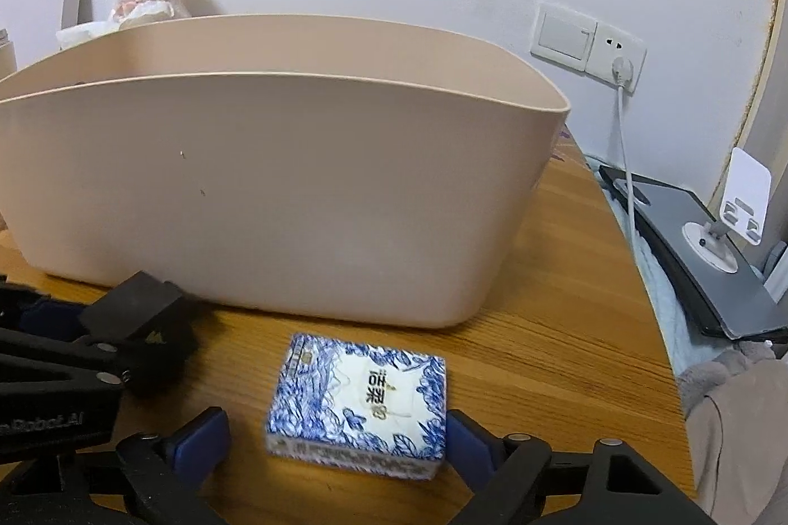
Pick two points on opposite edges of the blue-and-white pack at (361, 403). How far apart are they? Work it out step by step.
Physical size ~ 4.9 cm
Endpoints: (349, 470), (372, 345)
Size in the image = sqrt((372 - 349)**2 + (470 - 345)**2) = 127 px
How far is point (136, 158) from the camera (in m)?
0.128
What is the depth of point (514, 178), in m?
0.130
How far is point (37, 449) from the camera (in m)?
0.074
